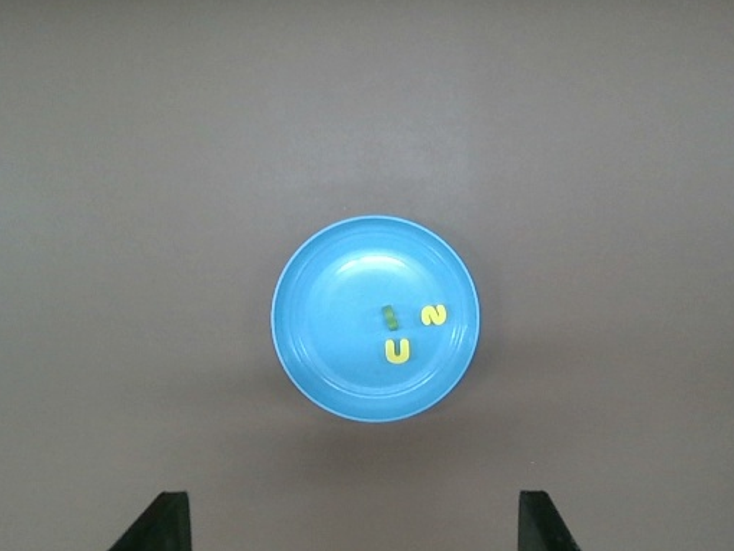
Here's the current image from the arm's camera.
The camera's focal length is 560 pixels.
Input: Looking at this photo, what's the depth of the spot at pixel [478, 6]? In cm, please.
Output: around 53.3 cm
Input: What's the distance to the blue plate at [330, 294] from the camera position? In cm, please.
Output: around 54.5 cm
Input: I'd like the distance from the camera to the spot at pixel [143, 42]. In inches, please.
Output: around 21.4 in
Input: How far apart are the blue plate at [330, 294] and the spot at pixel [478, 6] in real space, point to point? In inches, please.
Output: around 12.2 in
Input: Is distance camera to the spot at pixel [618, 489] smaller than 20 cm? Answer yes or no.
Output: no
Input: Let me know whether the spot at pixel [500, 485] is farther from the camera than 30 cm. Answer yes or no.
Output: yes
